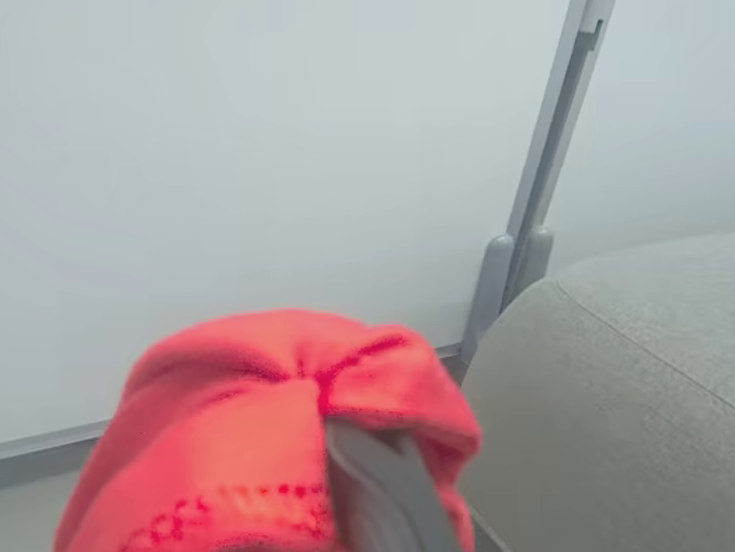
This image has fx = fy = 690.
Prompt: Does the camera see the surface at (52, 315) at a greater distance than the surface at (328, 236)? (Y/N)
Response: N

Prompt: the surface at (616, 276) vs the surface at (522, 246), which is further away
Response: surface at (522, 246)

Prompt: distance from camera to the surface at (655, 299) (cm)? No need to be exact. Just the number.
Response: 54

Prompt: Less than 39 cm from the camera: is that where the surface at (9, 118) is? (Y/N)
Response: N

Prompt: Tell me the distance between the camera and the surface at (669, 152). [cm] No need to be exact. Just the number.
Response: 101

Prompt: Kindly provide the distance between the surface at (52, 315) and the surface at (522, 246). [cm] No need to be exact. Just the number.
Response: 60

